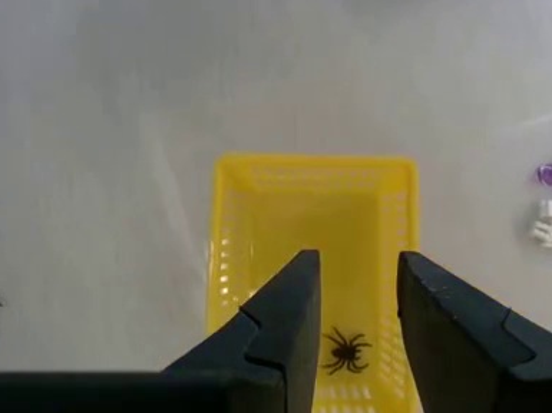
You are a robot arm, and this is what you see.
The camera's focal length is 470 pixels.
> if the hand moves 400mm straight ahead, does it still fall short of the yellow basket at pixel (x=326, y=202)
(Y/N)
N
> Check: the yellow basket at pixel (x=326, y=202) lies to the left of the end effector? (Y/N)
Y
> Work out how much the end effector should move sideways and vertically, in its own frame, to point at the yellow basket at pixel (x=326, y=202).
11mm left, then 56mm down
